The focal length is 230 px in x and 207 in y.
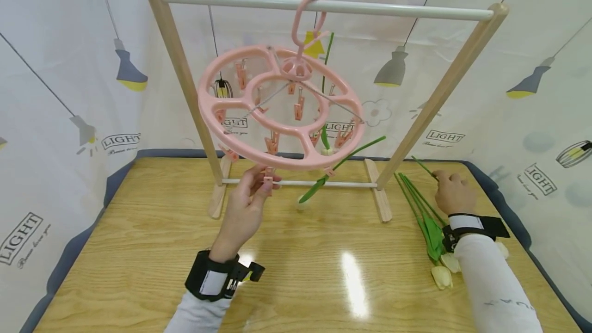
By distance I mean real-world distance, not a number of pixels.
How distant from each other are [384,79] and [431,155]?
1.055 ft

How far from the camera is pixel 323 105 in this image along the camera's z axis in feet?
1.40

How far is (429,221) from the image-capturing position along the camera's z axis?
1.861 feet

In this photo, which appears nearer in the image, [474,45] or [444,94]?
[474,45]

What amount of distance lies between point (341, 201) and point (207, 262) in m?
0.39

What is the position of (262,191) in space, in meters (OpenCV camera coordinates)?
(-0.050, 0.043, 0.355)

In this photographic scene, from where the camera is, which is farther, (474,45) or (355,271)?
(355,271)

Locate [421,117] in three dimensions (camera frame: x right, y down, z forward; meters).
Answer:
(0.236, -0.101, 0.432)

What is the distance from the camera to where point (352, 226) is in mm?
561

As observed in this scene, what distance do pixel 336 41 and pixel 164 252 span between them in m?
0.61

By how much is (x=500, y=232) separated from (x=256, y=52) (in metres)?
0.56

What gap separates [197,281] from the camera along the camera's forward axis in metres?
0.30

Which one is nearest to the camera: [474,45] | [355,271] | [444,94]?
[474,45]

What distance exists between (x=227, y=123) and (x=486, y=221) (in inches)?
23.68

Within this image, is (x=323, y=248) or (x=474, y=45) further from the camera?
(x=323, y=248)

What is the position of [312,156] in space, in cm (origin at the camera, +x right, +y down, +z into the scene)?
(2.6, -1.9, 35.8)

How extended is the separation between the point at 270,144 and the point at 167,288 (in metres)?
0.37

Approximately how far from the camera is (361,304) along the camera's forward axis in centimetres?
45.0

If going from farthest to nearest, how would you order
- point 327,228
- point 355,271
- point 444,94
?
point 327,228 → point 355,271 → point 444,94

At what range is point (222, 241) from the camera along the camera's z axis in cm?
31.9

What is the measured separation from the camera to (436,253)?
1.638 ft

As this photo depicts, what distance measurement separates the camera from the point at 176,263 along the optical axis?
0.48 metres

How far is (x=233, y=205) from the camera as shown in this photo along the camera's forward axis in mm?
328
